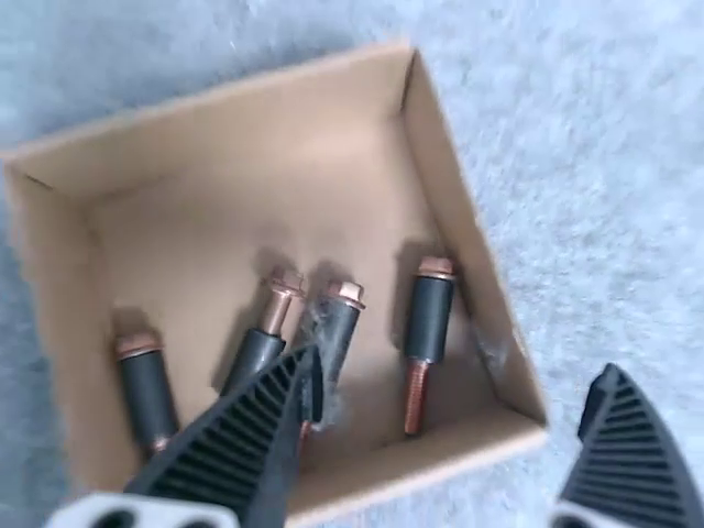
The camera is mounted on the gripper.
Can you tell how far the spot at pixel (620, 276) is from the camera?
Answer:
approximately 224 millimeters
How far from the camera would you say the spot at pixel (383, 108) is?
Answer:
approximately 210 millimeters
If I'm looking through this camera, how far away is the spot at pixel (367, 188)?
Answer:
approximately 223 millimeters
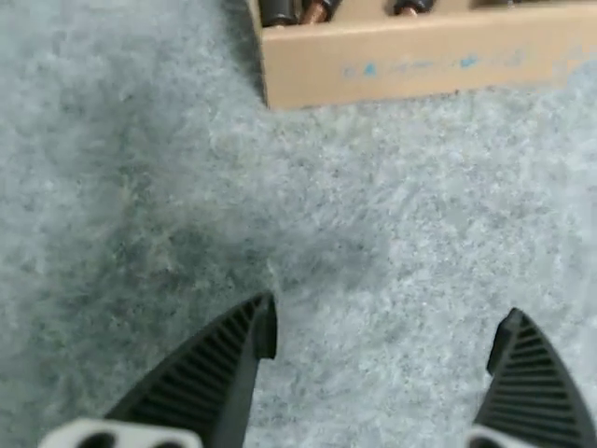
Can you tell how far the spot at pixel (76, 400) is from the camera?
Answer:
approximately 163 millimeters
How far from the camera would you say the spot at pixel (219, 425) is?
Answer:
approximately 81 millimeters
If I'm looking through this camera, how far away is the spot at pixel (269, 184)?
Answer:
approximately 192 millimeters
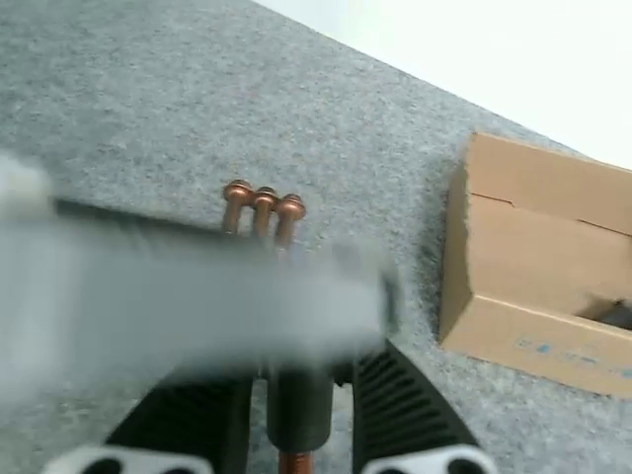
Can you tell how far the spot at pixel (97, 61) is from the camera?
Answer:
approximately 407 millimeters
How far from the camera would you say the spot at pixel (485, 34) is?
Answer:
approximately 420 millimeters
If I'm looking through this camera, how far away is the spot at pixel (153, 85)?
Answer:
approximately 392 millimeters
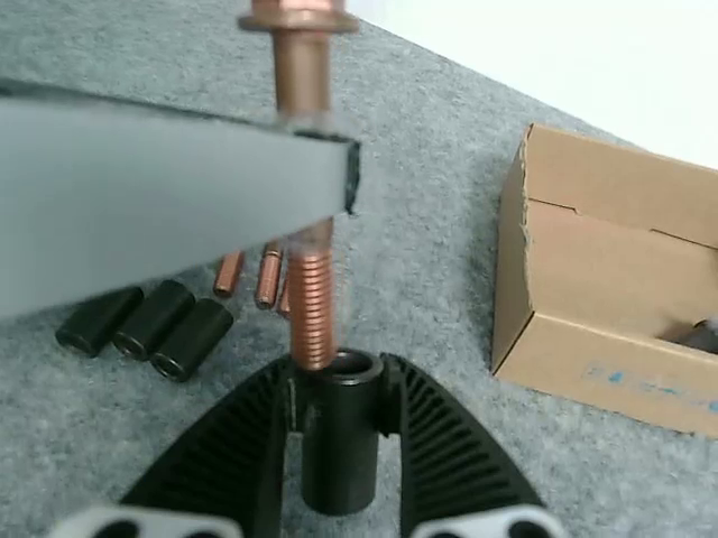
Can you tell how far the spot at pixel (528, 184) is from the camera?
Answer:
approximately 325 millimeters
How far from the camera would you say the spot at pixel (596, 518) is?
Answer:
approximately 198 millimeters
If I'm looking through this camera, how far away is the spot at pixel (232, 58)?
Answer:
approximately 401 millimeters
